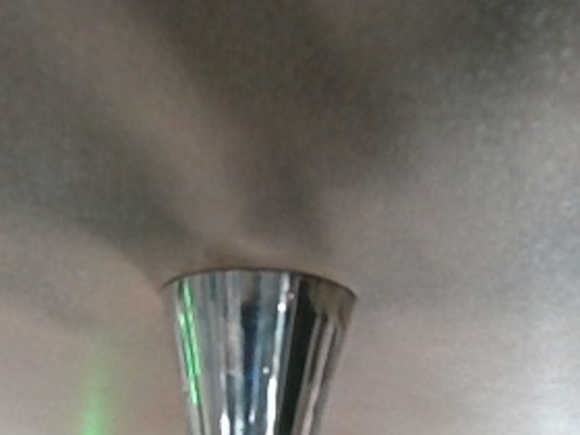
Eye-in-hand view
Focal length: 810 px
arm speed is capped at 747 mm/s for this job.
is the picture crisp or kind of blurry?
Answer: it's kind of blurry, with soft edges and smudgy shadows.
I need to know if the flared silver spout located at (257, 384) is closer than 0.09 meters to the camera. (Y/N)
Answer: N
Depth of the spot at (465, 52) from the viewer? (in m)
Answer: 0.082
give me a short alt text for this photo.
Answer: a shiny silver, cone-shaped object against a blurry grayish-brown surface with a faint green glow.
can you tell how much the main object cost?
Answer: no, the photo can't show its price.
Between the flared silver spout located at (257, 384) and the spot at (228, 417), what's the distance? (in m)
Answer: 0.009
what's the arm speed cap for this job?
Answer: 747 mm/s
